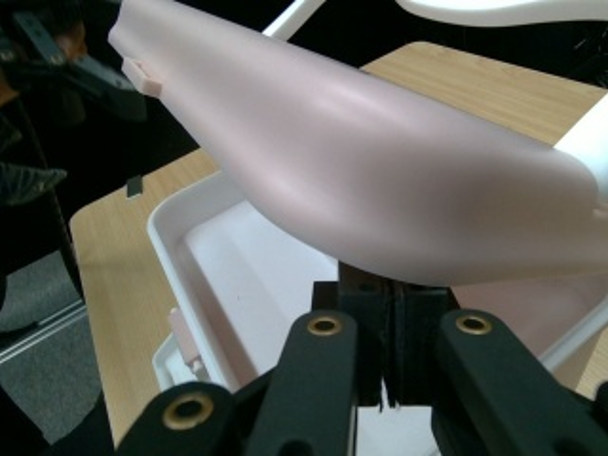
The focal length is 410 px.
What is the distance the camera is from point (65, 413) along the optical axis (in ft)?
3.734

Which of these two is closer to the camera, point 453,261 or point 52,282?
point 453,261

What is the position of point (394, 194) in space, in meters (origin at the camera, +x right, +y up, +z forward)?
(0.016, 0.006, 0.070)

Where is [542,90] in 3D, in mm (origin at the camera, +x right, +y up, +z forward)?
(295, 171, 484)

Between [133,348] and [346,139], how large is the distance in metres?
0.352

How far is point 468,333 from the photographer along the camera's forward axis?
2.64 inches

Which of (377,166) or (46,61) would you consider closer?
(377,166)

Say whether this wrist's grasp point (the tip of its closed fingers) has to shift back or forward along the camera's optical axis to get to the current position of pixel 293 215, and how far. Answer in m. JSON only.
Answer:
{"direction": "back", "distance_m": 0.032}

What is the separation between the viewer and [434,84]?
561 millimetres

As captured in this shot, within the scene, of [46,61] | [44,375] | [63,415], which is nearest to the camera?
[46,61]

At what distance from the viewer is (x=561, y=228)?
0.278ft

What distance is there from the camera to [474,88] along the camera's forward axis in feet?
1.726

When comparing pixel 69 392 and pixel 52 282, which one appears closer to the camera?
pixel 69 392

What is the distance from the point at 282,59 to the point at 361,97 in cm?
2.7

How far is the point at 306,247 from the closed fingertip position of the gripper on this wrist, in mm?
134

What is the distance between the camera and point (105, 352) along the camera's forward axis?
372 millimetres

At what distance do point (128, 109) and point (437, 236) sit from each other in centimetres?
22.5

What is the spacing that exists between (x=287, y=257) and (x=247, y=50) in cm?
15.5

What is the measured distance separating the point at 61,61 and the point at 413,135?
0.824 ft

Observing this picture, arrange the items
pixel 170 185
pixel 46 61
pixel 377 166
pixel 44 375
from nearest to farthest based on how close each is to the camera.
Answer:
1. pixel 377 166
2. pixel 46 61
3. pixel 170 185
4. pixel 44 375

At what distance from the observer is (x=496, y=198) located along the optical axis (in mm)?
72

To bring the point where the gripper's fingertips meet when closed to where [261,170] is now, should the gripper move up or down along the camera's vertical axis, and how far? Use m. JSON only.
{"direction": "up", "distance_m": 0.018}

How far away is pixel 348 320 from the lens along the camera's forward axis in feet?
0.238

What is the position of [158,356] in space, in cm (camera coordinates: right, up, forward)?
(-11.2, -10.0, 33.3)

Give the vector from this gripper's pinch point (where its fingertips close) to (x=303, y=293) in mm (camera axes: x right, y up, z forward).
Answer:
(-19, -28, 109)

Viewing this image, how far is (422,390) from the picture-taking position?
7.9 cm

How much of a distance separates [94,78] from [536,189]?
249mm
